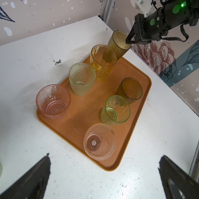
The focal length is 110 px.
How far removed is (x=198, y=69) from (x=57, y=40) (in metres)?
0.578

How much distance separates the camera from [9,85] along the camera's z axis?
33.1cm

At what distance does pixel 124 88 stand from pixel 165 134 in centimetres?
23.7

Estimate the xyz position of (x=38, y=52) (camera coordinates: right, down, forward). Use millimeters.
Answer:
(-211, -155, 399)

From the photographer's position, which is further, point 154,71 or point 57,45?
point 154,71

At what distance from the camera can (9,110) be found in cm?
30.7

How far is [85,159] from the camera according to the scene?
1.002 feet

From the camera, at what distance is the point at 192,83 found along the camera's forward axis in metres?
0.482

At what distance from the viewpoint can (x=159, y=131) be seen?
1.304 feet

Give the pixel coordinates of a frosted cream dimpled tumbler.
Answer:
[82, 80]

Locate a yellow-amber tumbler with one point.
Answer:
(102, 60)

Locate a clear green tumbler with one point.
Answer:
(115,110)

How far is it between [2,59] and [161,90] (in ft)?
1.940

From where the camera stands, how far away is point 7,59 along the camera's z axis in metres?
0.361

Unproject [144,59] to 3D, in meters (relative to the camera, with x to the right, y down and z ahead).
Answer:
(0.246, -0.202, 0.594)

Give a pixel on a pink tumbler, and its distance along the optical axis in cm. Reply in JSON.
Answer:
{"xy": [52, 101], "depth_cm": 33.1}

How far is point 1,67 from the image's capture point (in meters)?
0.346

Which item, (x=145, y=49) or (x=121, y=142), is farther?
(x=145, y=49)

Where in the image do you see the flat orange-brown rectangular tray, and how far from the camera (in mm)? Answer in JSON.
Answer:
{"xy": [82, 111], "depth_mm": 350}

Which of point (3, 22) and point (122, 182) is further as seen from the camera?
point (3, 22)

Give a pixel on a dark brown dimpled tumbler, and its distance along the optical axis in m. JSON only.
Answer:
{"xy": [131, 89], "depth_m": 0.331}

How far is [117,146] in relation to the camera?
0.336 m

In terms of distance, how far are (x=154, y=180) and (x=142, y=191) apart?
4.9cm
